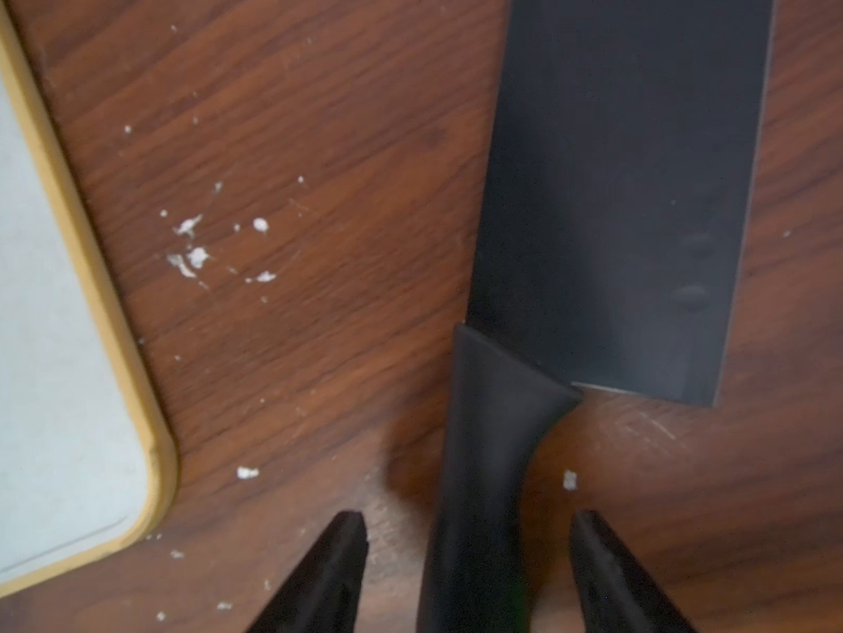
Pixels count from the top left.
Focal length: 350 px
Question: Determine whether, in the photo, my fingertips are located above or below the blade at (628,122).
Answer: below

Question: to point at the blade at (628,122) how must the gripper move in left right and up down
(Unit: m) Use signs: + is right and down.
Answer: (+0.047, -0.089)

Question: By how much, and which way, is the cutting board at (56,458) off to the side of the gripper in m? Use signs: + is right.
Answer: -0.137

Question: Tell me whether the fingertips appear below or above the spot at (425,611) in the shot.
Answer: above

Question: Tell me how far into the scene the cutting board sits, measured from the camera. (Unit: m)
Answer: 0.122

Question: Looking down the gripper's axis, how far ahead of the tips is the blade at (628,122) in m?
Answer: 0.045

